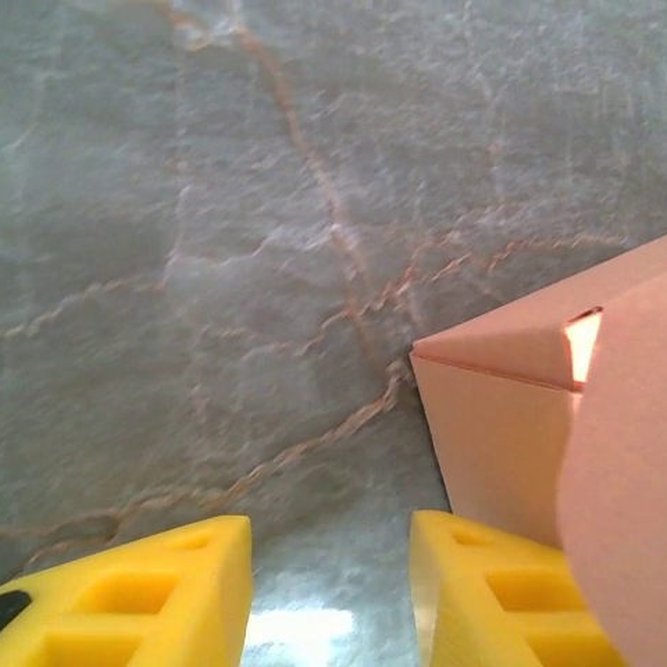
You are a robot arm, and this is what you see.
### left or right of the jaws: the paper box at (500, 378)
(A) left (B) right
(B)

